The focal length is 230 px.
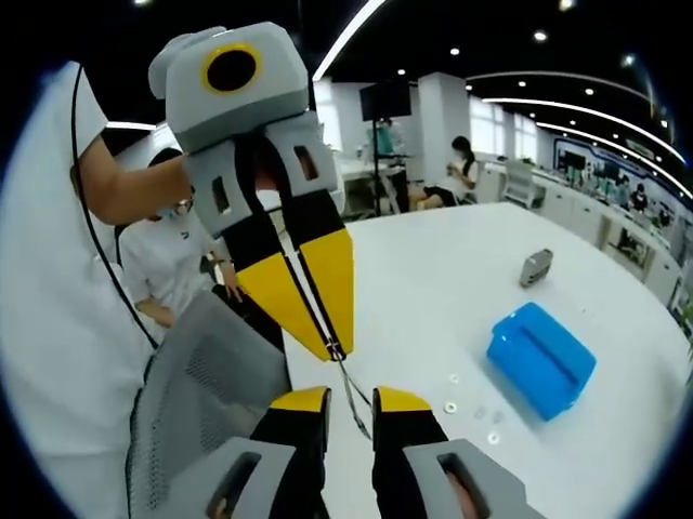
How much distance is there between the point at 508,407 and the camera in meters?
0.209

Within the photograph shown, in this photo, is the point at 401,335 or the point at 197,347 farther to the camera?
the point at 401,335

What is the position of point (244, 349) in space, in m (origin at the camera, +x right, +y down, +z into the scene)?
(-0.140, 0.096, 0.272)

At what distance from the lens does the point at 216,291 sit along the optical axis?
0.747 metres

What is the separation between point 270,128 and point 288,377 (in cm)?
32.4

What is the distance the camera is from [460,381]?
0.859 ft

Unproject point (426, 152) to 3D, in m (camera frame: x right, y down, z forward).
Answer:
(1.495, -2.434, 3.794)

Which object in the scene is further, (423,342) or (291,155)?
(423,342)

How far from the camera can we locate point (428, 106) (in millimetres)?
3135

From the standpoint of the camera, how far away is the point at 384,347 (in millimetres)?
330

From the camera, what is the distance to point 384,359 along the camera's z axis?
0.312 metres

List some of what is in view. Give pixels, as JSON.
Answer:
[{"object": "tweezers", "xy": [351, 397]}, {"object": "container", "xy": [540, 358]}]

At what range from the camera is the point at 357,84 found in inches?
128.49

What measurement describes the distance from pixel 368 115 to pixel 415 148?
10.460ft

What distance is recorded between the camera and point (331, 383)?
28.6 cm

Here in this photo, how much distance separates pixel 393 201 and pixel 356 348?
89.09 inches

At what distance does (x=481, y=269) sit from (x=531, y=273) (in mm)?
125

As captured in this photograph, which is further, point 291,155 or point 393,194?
point 393,194
